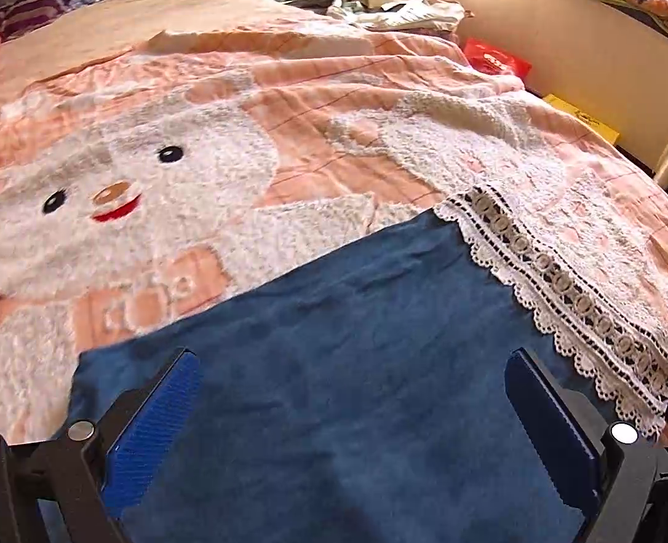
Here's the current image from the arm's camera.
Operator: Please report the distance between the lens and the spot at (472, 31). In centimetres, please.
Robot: Seen from the camera, the spot at (472, 31) lies at a depth of 140 centimetres.
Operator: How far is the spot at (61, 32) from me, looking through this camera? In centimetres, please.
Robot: The spot at (61, 32) lies at roughly 74 centimetres from the camera.
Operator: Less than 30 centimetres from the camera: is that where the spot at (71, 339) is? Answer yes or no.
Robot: Yes.
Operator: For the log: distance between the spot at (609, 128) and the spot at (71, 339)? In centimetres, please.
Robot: The straight-line distance between the spot at (609, 128) and the spot at (71, 339) is 172 centimetres.
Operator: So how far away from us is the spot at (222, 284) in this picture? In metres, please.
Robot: The estimated depth of the spot at (222, 284) from the camera is 0.22 metres.
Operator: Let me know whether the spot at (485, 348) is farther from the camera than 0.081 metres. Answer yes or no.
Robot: Yes.
